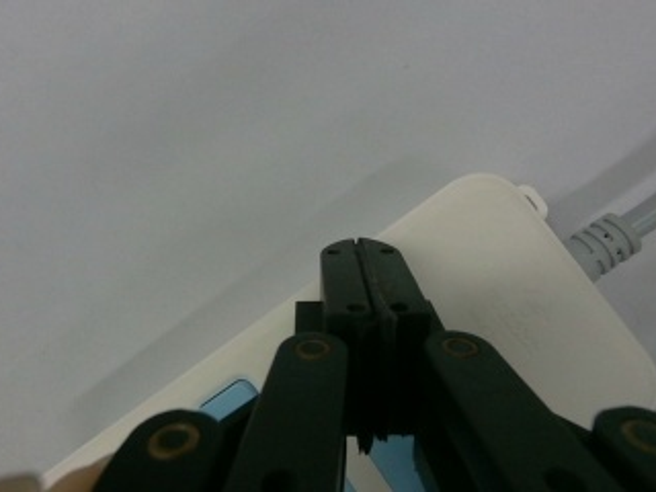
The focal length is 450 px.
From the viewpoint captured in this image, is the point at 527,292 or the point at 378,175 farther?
the point at 378,175

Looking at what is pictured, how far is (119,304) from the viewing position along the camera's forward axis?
157 millimetres

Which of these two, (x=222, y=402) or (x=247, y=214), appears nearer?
(x=222, y=402)

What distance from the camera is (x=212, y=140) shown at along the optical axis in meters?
0.152

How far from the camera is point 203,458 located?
0.053 meters

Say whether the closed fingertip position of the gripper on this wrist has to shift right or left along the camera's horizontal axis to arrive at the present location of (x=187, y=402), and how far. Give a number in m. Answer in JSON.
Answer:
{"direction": "left", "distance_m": 0.046}

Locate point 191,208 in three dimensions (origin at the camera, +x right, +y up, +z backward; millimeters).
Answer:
(-47, 13, -153)

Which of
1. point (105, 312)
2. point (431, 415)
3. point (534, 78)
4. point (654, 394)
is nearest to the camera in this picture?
point (431, 415)

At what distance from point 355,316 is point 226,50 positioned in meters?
0.117

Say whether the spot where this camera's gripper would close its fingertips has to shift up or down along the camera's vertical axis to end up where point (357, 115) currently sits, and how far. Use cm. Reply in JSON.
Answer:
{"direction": "up", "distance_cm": 5.0}

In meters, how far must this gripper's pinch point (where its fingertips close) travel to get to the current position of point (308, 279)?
0.035

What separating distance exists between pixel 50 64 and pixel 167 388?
0.426 feet

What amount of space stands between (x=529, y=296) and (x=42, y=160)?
17.1 cm

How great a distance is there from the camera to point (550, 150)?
0.439 ft

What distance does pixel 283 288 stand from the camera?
0.146 meters

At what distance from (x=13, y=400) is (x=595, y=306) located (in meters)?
0.194

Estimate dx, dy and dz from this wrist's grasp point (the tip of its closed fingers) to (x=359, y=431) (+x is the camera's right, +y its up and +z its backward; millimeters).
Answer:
(-2, -26, 32)

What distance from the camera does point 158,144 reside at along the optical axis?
0.156 metres

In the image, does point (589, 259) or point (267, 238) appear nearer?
point (589, 259)

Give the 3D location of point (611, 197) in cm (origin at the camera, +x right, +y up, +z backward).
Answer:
(8.3, 1.4, -13.0)

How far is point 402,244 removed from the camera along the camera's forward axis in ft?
0.366

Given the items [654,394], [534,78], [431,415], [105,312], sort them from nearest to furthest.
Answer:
[431,415], [654,394], [534,78], [105,312]

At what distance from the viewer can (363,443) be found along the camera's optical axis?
8.3 cm

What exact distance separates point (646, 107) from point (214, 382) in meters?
0.145

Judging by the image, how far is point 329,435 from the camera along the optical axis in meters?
0.053

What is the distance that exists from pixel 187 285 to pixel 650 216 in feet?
0.476

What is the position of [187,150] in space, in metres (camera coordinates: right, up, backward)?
(-0.049, 0.033, -0.154)
